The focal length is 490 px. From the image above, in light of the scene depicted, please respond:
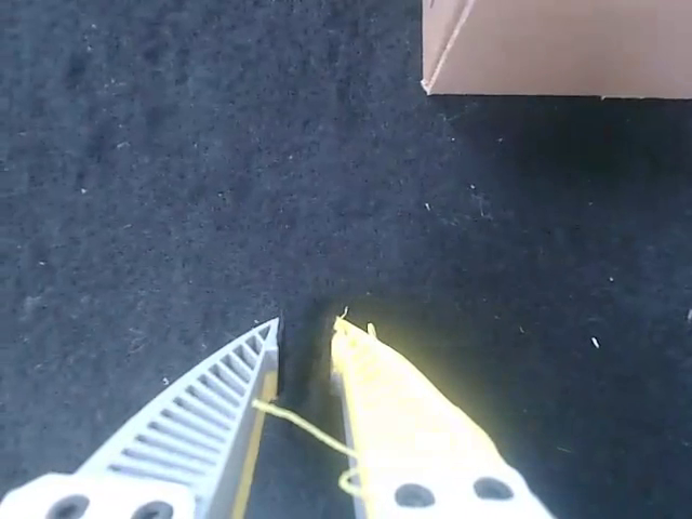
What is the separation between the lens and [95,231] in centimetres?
13.5

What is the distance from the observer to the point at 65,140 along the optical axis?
0.137 meters

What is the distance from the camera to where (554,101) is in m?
0.138

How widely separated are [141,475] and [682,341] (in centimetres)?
13.7

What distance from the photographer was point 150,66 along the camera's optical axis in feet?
0.455

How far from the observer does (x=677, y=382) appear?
0.434 feet

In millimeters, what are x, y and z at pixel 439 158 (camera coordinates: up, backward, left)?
(26, -137, -30)

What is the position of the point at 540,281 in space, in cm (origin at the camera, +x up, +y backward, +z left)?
(-0.8, -13.5, -5.7)

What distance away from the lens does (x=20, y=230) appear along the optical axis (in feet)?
0.443

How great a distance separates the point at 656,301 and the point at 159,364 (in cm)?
13.5

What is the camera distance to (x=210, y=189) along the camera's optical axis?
13.6 centimetres

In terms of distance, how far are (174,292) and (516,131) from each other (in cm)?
10.4

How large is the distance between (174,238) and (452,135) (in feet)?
0.269

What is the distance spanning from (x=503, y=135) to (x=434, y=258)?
0.040 m

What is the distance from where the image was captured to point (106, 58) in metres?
0.139

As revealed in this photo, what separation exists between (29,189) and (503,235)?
13.1 centimetres

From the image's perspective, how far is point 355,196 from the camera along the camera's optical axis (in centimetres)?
13.6

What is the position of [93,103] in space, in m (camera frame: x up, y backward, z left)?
(0.042, -0.138, 0.067)
